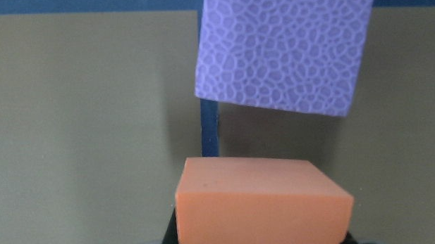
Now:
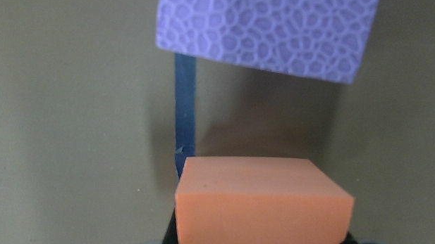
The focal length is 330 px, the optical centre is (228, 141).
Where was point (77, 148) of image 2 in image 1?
[119, 172]
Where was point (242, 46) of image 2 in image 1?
[260, 93]
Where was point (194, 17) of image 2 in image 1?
[223, 73]
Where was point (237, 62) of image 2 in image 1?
[256, 104]
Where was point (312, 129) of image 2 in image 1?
[319, 148]
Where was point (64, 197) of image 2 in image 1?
[107, 215]
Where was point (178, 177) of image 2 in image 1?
hidden
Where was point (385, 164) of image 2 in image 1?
[385, 176]
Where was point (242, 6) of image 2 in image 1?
[259, 64]
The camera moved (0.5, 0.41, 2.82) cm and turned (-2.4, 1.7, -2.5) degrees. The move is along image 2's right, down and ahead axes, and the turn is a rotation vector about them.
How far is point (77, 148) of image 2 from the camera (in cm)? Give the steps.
In image 1: (119, 172)
Lens distortion: small
Without the rotation = (119, 172) rotated by (2.4, -1.7, 2.5) degrees = (107, 153)
Shift in x = 107 - 77 = 30 px
Pixels from centre = 107 - 228 = -121 px
Depth = (focal length * move right - pixels from centre * move ahead) / shift = (330 * 0.5 - (-121) * 2.82) / 30 = (165 - (-341.22)) / 30 = 506.22 / 30 = 16.9 cm
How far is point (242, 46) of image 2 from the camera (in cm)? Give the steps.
In image 1: (260, 93)
Lens distortion: small
Without the rotation = (260, 93) rotated by (2.4, -1.7, 2.5) degrees = (253, 80)
Shift in y = 80 - 46 = 34 px
Pixels from centre = 80 - 141 = -61 px
Depth = (focal length * move down - pixels from centre * move ahead) / shift = (330 * 0.41 - (-61) * 2.82) / 34 = (135.3 - (-172.02)) / 34 = 307.32 / 34 = 9.0 cm
